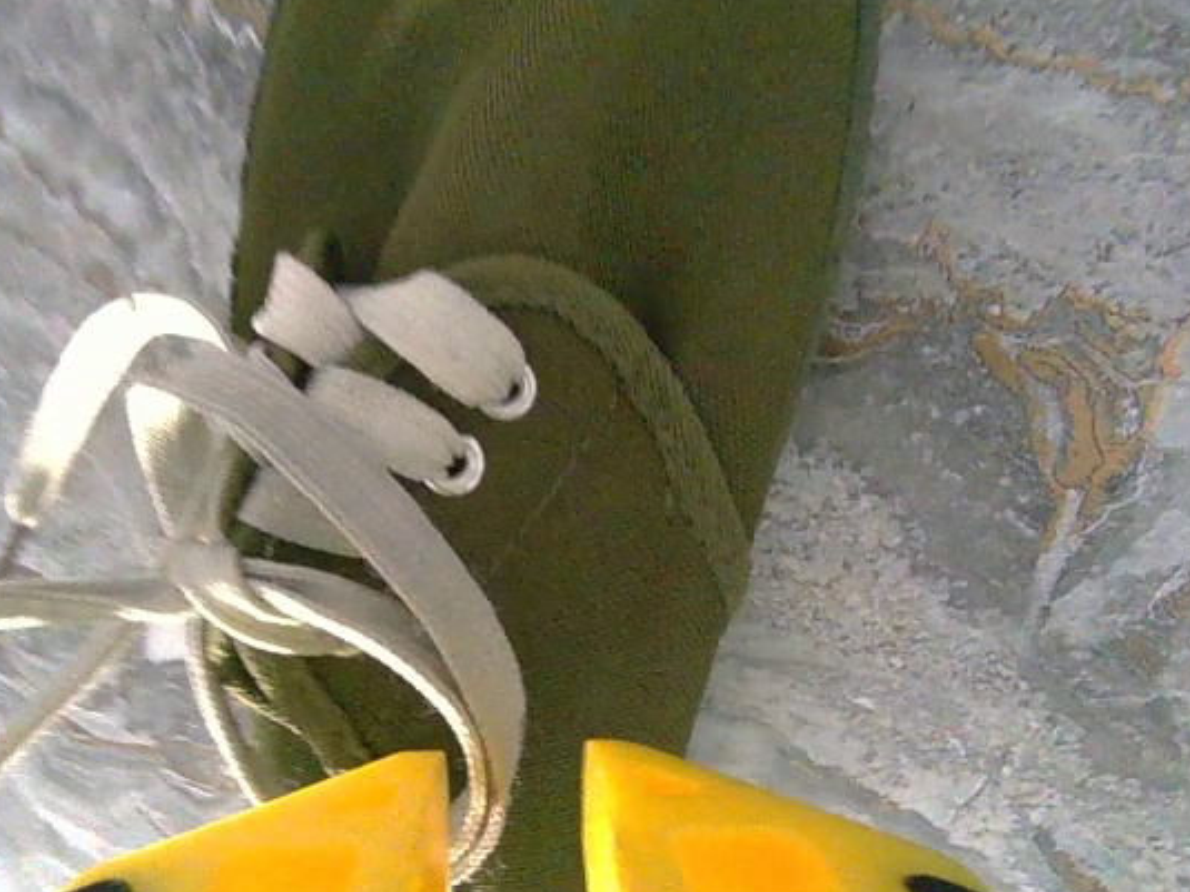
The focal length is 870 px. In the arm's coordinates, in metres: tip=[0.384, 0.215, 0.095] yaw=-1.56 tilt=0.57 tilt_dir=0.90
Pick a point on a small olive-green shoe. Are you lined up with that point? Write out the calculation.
Small olive-green shoe: at (601, 123)
Going straight down, the gripper lands at: (531, 774)
Error right in the picture ≈ 0.000 m
Error up in the picture ≈ 0.076 m
Picture right, in the arm's axes = (cos(yaw), sin(yaw)) = (cos(-1.56), sin(-1.56)) = (0.011, -1.000)
Picture up, in the arm's axes = (-sin(yaw), cos(yaw)) = (1.000, 0.011)
Move = error right × picture right + error up × picture up = 0.000 × (0.011, -1.000) + 0.076 × (1.000, 0.011) = (0.076, 0.001) m
Goal = tip + move = (0.384, 0.215) + (0.076, 0.001) = (0.460, 0.216) m
Length of the move = √(0.076² + 0.001²) = 0.076 m
Lined up (within 0.02 m)? 0.076 ≥ 0.02, so no
